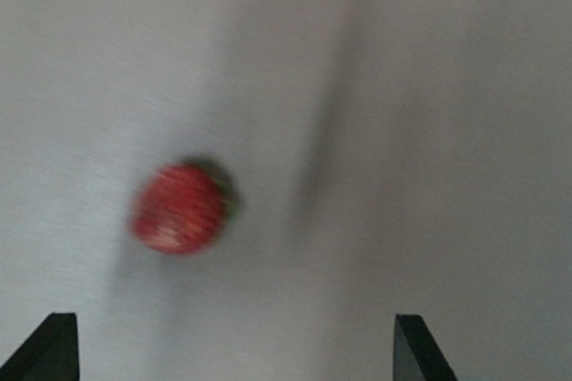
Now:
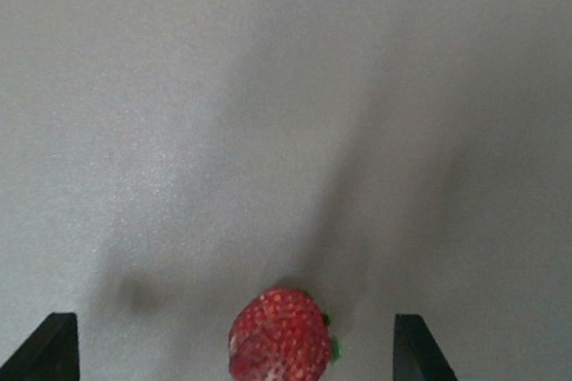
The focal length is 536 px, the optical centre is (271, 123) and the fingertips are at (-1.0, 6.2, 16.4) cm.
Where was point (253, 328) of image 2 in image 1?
[149, 197]
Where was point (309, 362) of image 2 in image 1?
[202, 219]
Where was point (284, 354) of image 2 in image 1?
[178, 213]
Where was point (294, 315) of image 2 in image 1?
[187, 184]
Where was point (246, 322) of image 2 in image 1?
[142, 193]
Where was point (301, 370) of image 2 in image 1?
[196, 226]
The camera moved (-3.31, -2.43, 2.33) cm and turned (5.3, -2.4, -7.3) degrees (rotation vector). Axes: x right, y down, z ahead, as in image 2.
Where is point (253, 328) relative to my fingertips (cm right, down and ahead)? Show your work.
Same point in image 1: (149, 197)
Lens distortion: small
Corrected for the turn = (149, 197) rotated by (-5.3, 2.4, 7.3) degrees = (159, 232)
Parallax in y = 232 - 328 = -96 px
Pixels from centre = 232 - 123 = 109 px
Depth = (focal length * move down - pixels from centre * move ahead) / parallax = (536 * (-2.43) - 109 * 2.33) / (-96) = (-1302.48 - 253.97) / (-96) = -1556.45 / (-96) = 16.2 cm
Right of the camera = (x - centre x) * depth / focal length = (253 - 271) * 16.2 / 536 = -0.5 cm
Down from the camera = (y - centre y) * depth / focal length = (328 - 123) * 16.2 / 536 = 6.2 cm
From the fingertips = (right, down, depth) - fingertips = (-0.5, 6.2, 16.2) - (-1.0, 6.2, 16.4) = (0.5, 0.0, -0.2) cm
Between the fingers? yes
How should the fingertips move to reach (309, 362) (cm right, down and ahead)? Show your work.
Same point in image 1: (202, 219)
Lens distortion: small
Corrected for the turn = (202, 219) rotated by (-5.3, 2.4, 7.3) degrees = (209, 262)
Parallax in x = 209 - 309 = -100 px
Pixels from centre = 209 - 271 = -62 px
Depth = (focal length * move right - pixels from centre * move ahead) / parallax = (536 * (-3.31) - (-62) * 2.33) / (-100) = (-1774.16 - (-144.46)) / (-100) = -1629.7 / (-100) = 16.3 cm
Right of the camera = (x - centre x) * depth / focal length = (309 - 271) * 16.3 / 536 = 1.2 cm
Down from the camera = (y - centre y) * depth / focal length = (362 - 123) * 16.3 / 536 = 7.3 cm
From the fingertips = (right, down, depth) - fingertips = (1.2, 7.3, 16.3) - (-1.0, 6.2, 16.4) = (2.2, 1.1, -0.1) cm
Between the fingers? maybe
